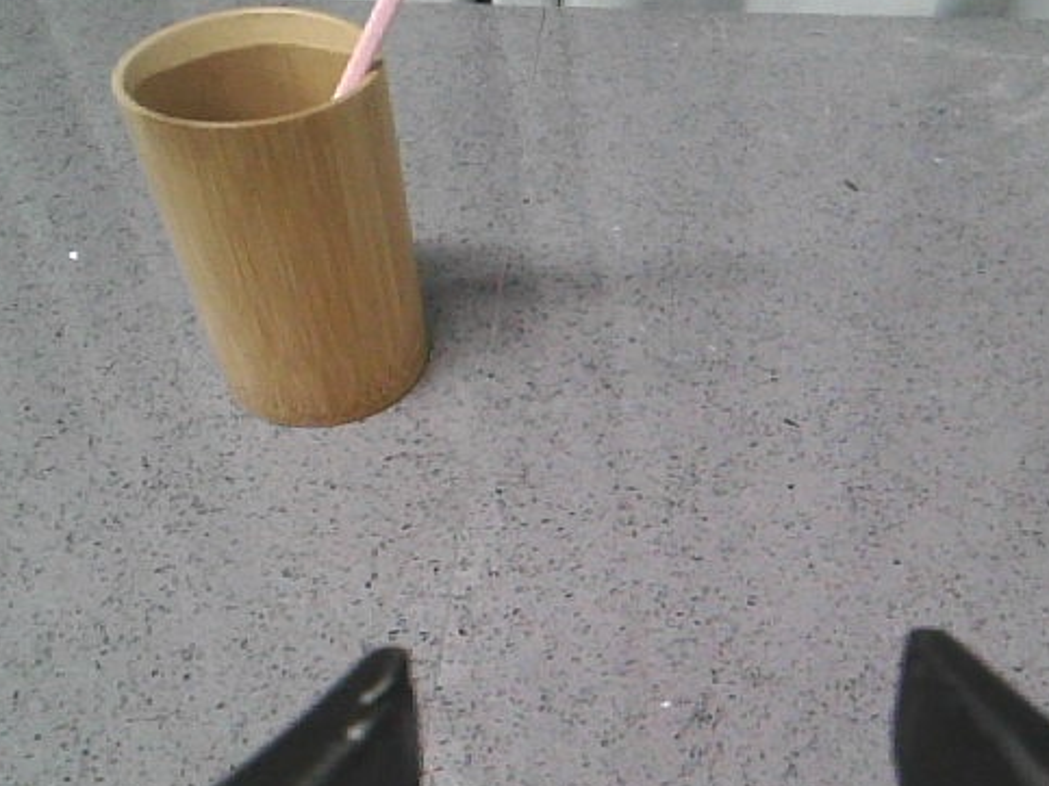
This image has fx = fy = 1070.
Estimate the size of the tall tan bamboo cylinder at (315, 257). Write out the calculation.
True size ≈ 14.6 cm
Endpoints: (223, 13), (374, 411)
Size in the image = sqrt((374 - 223)^2 + (411 - 13)^2) = 426 px
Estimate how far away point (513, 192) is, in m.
0.524
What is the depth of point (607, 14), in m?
0.661
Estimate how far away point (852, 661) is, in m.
0.344
